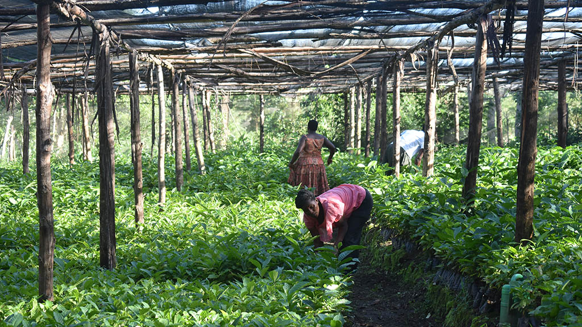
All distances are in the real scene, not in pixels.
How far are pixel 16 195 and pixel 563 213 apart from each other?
9.72m

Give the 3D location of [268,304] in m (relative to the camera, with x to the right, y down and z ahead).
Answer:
(-0.19, 1.17, 4.05)

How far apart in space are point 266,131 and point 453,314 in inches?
1232

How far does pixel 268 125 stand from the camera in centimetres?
3591

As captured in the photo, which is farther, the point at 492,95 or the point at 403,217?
the point at 492,95

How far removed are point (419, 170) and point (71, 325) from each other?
30.8 feet

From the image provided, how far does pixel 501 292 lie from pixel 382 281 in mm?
2488

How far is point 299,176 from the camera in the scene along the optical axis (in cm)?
1025

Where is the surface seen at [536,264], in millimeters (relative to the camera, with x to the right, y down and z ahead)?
(2050, 848, 4078)

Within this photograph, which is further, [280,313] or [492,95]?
[492,95]

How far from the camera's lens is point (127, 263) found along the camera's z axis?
5953mm

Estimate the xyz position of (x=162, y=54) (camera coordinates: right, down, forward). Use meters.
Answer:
(-2.19, -1.86, 8.30)

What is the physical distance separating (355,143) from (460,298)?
54.4ft

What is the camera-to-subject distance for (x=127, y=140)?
136 ft

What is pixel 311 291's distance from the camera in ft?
14.1

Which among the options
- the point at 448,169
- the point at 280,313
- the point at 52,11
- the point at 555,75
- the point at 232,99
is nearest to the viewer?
the point at 280,313

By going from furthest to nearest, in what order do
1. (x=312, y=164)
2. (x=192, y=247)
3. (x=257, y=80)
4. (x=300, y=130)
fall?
(x=300, y=130) > (x=257, y=80) > (x=312, y=164) > (x=192, y=247)

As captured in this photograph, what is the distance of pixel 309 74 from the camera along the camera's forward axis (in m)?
9.66

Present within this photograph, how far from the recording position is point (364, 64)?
1309cm

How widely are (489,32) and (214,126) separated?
24.8 meters

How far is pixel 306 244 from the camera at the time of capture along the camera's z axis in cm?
601

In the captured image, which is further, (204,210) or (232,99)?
(232,99)

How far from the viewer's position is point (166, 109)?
127ft
